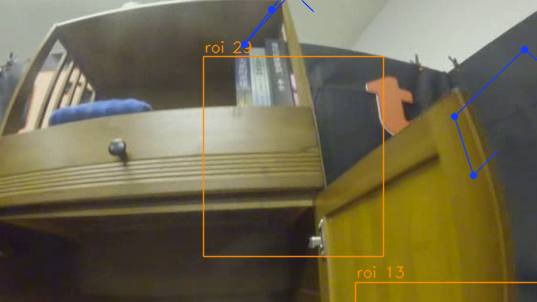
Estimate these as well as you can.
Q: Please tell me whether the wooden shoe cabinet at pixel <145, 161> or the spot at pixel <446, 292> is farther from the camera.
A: The wooden shoe cabinet at pixel <145, 161> is the more distant one.
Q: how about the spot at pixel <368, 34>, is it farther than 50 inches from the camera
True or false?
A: True.
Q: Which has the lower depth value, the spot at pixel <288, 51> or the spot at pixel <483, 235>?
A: The spot at pixel <483, 235> is nearer.
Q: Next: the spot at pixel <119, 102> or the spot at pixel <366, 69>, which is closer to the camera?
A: It's the spot at pixel <119, 102>.
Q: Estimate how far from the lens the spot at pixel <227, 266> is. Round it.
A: Around 24 inches.
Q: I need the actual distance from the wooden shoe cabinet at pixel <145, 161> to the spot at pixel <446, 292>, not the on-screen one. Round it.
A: Looks like 15 inches.
